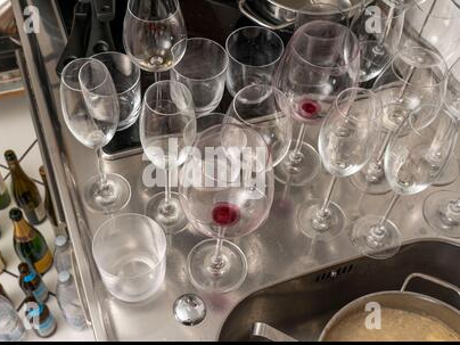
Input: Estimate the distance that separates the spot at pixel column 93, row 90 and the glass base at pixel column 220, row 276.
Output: around 10.7 inches
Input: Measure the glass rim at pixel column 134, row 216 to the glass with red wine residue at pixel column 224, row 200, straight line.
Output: around 5.0 inches
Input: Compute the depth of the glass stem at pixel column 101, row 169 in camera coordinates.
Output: around 46.3 inches
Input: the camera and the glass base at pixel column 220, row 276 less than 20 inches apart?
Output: no
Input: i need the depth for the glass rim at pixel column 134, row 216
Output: around 43.6 inches
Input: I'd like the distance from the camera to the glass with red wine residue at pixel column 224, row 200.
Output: around 41.1 inches
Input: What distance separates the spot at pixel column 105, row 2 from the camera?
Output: around 46.8 inches
